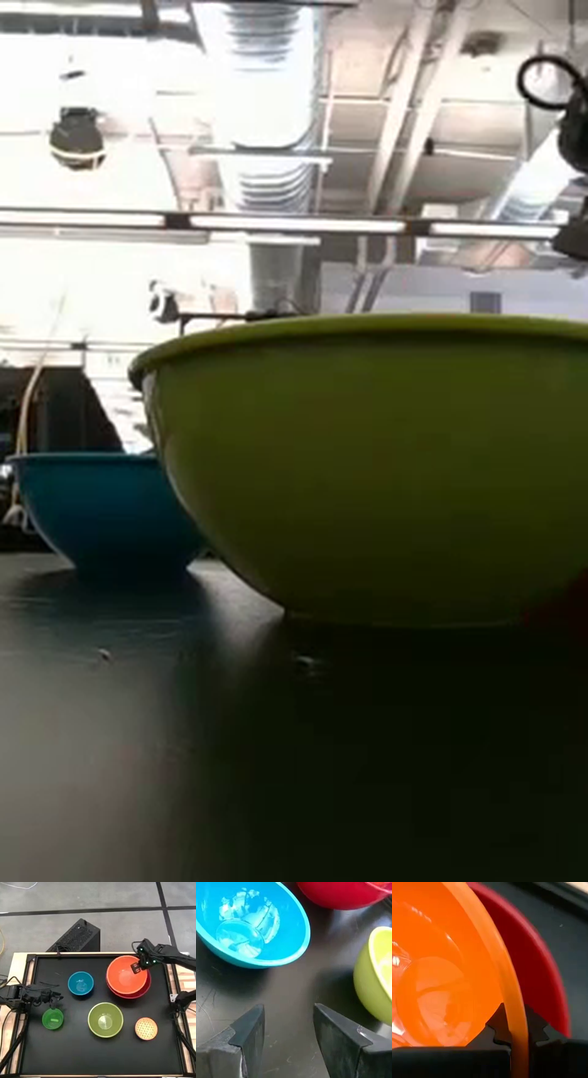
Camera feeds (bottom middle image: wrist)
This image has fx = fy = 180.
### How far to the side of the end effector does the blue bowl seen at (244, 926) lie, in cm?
The TCP must translate sideways to align with the blue bowl seen at (244, 926), by 5.4 centimetres to the left.

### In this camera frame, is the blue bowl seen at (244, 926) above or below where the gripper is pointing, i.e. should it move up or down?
In this camera frame, the fingers aim at the blue bowl seen at (244, 926) once they move up.

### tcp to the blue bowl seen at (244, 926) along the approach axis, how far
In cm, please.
In the pointing direction, the distance still to close between the jaws and the blue bowl seen at (244, 926) is 18.2 centimetres.

